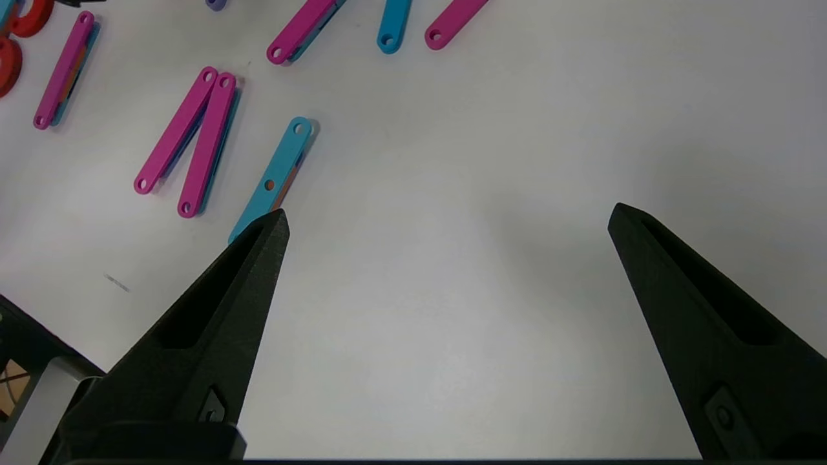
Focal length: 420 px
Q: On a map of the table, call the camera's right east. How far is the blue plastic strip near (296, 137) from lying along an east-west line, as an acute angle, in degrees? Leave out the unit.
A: 60
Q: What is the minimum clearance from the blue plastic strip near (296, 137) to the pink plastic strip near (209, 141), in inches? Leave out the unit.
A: 1.7
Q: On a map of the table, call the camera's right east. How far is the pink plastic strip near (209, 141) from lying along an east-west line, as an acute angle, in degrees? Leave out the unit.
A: 73
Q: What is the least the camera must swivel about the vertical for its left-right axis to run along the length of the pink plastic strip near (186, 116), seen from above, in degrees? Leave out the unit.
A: 53
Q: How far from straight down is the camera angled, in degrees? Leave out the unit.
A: 19
